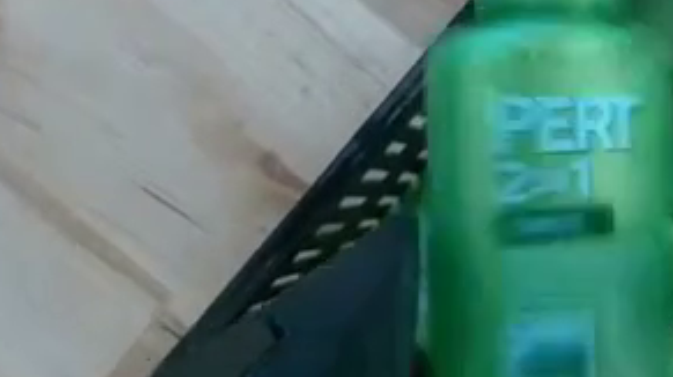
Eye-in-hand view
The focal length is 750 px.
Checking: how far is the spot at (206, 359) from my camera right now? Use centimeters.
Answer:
Roughly 7 centimeters.
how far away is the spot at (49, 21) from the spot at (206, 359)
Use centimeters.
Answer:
Roughly 16 centimeters.
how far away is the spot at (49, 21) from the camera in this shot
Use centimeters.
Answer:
Roughly 21 centimeters.
